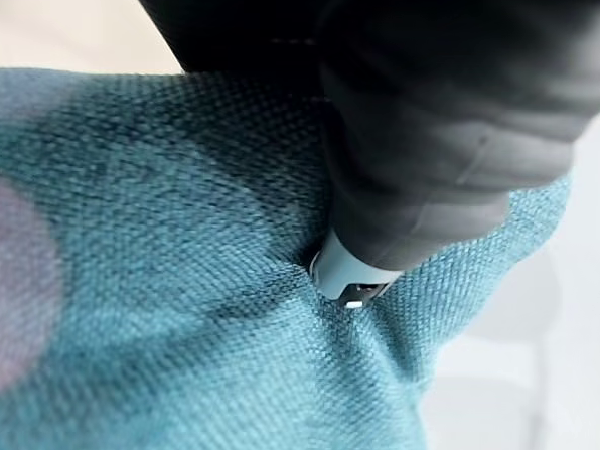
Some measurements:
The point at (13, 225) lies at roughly 0.084 m from the camera.
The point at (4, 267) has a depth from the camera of 0.083 m.
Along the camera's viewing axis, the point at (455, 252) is 0.094 m out.
